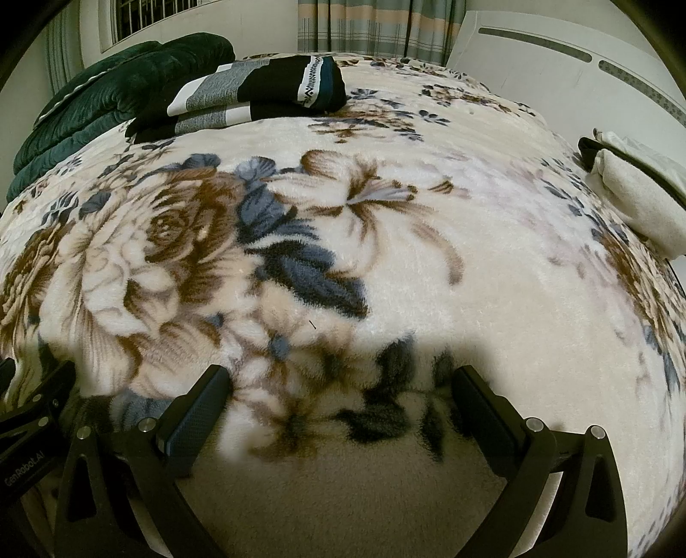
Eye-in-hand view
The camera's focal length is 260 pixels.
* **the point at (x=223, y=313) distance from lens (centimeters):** 11.0
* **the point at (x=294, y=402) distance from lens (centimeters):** 9.4
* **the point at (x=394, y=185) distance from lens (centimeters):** 17.7
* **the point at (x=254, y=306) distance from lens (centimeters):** 11.3
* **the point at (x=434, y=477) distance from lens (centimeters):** 7.9
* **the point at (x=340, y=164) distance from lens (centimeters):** 19.1
